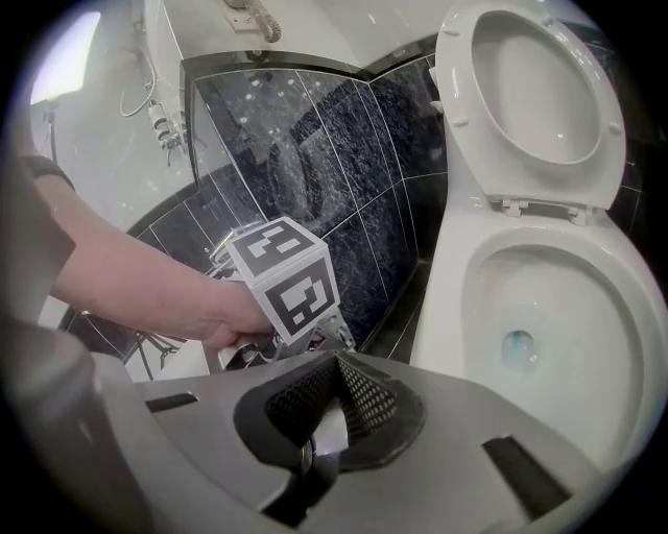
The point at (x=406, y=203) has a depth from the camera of 60.5 centimetres.
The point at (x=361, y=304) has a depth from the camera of 48.6 centimetres.
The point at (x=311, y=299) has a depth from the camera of 12.7 centimetres.
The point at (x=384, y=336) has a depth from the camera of 54.5 centimetres.
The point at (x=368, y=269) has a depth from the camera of 48.4 centimetres.
